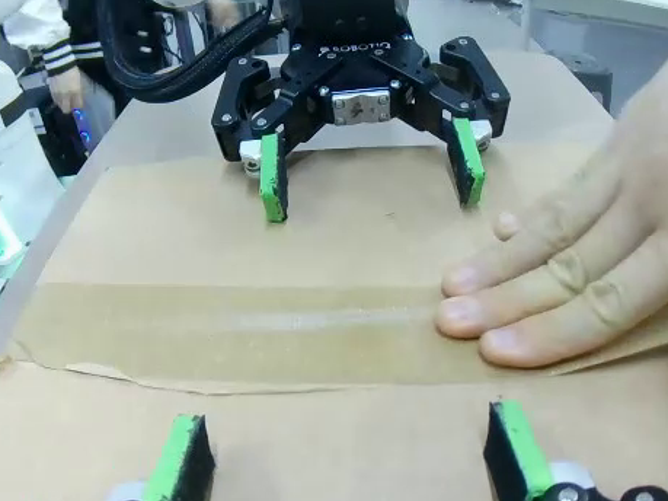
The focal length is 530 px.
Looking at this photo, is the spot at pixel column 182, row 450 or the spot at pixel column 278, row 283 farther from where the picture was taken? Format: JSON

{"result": "spot at pixel column 278, row 283"}

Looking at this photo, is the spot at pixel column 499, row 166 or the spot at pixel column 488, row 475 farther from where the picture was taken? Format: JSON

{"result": "spot at pixel column 499, row 166"}

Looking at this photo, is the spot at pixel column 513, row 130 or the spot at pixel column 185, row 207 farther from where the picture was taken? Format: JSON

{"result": "spot at pixel column 513, row 130"}

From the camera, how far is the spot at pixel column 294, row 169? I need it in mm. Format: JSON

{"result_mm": 294}

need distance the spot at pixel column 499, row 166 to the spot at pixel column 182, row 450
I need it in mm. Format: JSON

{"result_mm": 231}

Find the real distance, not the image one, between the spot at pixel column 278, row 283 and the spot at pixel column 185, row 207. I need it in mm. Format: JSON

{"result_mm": 91}

